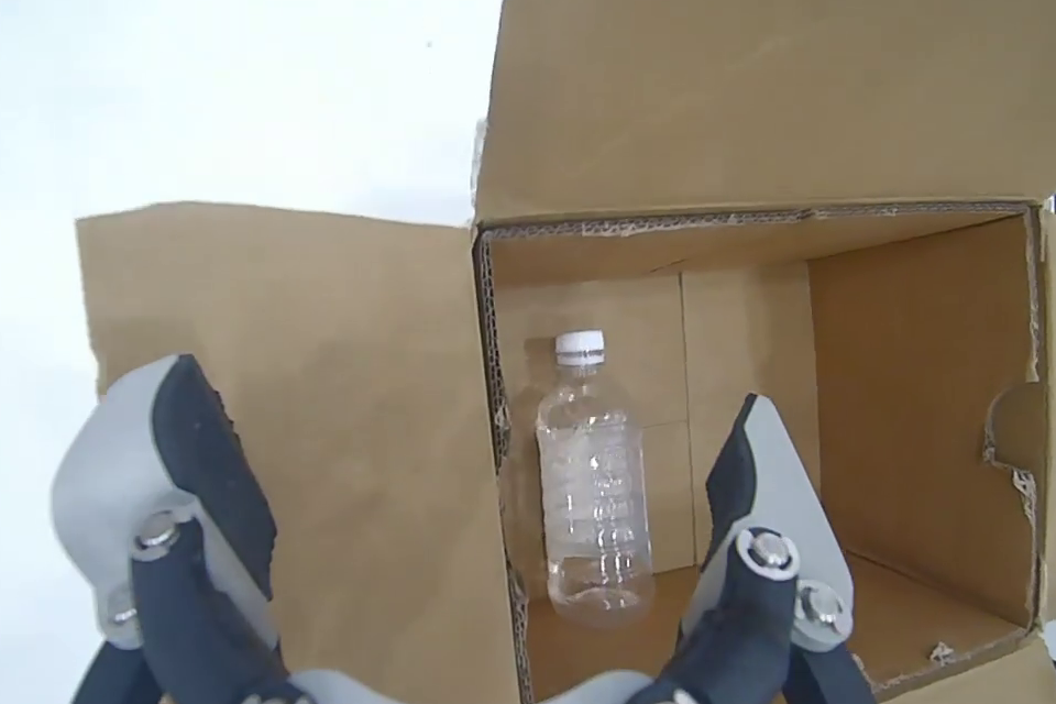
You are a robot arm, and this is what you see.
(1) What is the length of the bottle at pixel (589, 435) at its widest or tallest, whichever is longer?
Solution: 18 cm.
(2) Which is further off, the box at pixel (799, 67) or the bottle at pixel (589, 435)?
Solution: The bottle.
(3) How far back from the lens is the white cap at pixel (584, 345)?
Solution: 33 cm.
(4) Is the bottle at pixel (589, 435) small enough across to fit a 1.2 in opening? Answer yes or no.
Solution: No.
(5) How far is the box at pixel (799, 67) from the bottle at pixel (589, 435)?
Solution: 22 cm.
